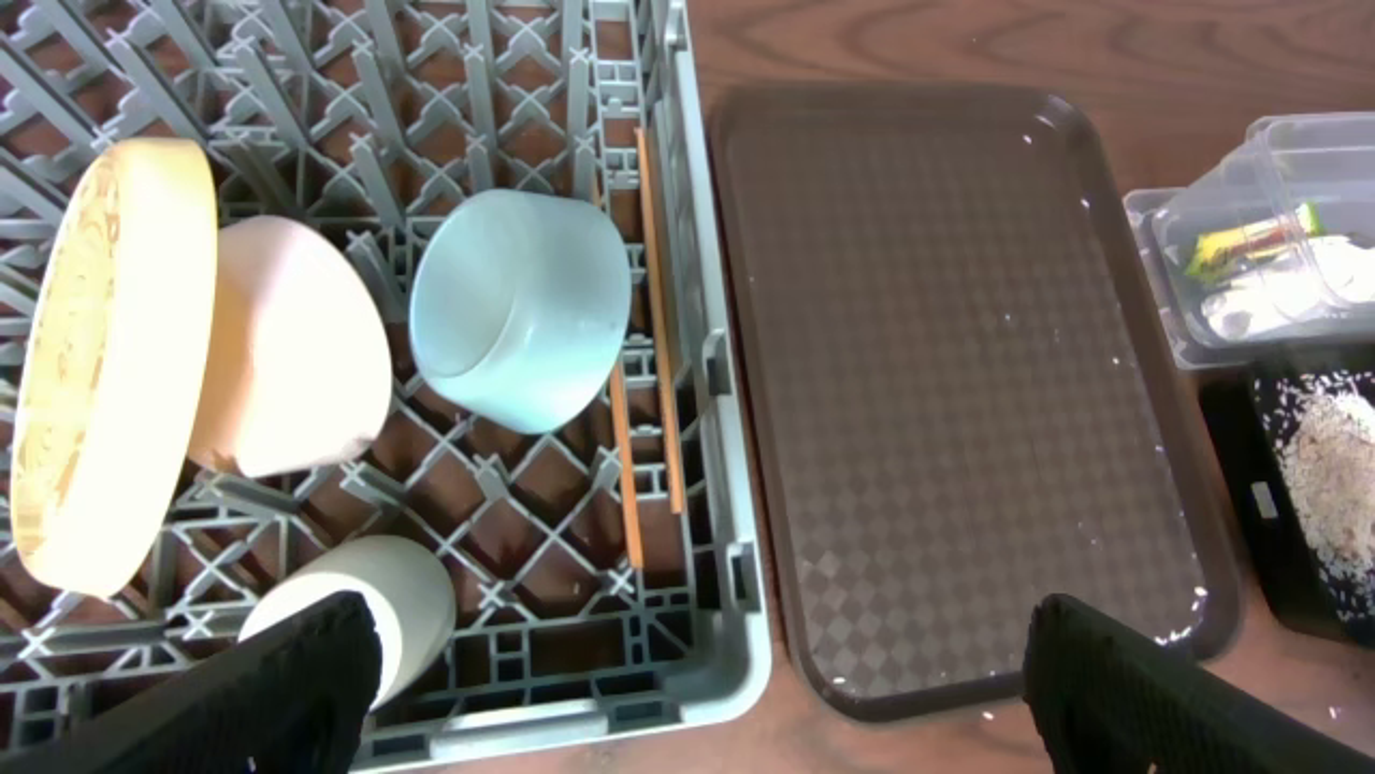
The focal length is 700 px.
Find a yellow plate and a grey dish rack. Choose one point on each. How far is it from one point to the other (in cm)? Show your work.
Yellow plate: at (87, 368), depth ≈ 24.3 cm
Grey dish rack: at (710, 646), depth ≈ 34.4 cm
Offset in the image plane ≈ 25.9 cm
Depth offset = 34.4 - 24.3 = 10.1 cm
Distance = √(offset in the image plane² + depth offset²) = √(25.9² + 10.1²) = 27.8 cm
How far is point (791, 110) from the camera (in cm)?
48.2
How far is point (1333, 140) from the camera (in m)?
0.468
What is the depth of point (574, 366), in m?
0.306
